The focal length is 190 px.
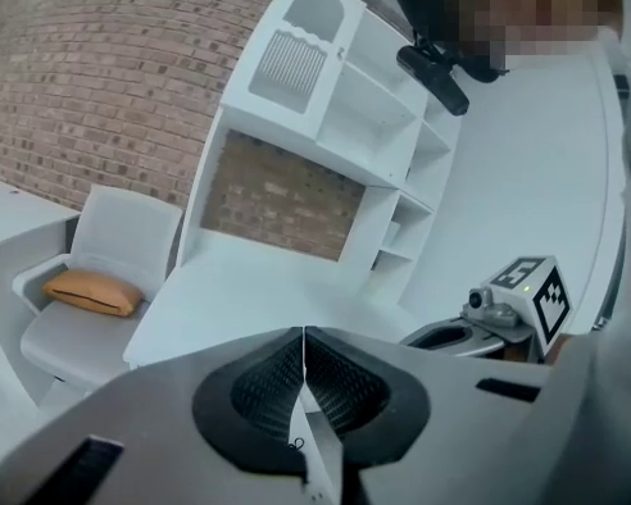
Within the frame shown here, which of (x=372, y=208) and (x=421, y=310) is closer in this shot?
(x=372, y=208)

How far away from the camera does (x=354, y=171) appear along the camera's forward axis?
0.729 metres

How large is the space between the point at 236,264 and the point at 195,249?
0.177 m

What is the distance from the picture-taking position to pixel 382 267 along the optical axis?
3.506ft

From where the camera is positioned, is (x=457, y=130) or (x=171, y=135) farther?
(x=457, y=130)

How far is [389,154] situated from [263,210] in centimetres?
63.0

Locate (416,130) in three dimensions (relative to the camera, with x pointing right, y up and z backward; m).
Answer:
(0.426, 0.499, -0.672)

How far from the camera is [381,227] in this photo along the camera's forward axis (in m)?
0.790

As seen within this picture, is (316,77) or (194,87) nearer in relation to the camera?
(316,77)

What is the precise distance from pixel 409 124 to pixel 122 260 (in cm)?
134.5

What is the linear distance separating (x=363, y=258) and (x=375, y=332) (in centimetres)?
32.9

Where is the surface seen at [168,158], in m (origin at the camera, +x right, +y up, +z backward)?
(-0.605, 0.383, -0.623)

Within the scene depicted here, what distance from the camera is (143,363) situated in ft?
0.755

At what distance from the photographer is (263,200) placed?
84.1 centimetres

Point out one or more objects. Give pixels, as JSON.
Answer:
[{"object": "orange cushion", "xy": [92, 290]}, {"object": "brick wall", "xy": [86, 64]}]

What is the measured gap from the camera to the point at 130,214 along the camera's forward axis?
587 mm

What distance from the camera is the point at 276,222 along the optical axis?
901 millimetres

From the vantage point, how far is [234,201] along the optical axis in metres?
0.792
